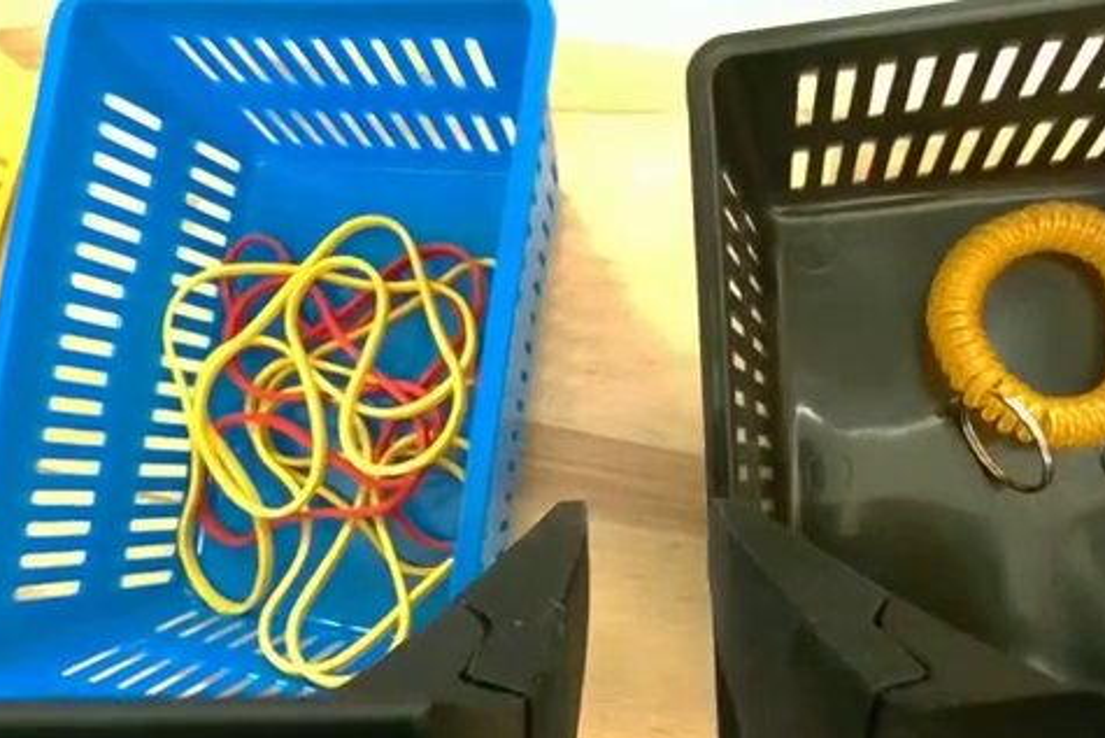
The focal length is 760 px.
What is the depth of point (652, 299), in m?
0.188
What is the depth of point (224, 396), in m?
0.202
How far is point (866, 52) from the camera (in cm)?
13.2
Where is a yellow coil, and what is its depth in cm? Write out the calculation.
Position in the image: (1048, 229)
Opposite edges: (1050, 203), (1050, 443)
Size in the image = 443 − 203 = 240 px
Real size ≈ 5.2 cm
Distance from the camera = focal length × real size ÷ size in the image = 760 × 5.2 ÷ 240 = 16.5 cm
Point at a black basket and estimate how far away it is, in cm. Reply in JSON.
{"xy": [899, 124], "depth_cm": 15.1}
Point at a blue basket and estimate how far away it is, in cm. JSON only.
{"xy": [273, 117], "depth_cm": 19.2}
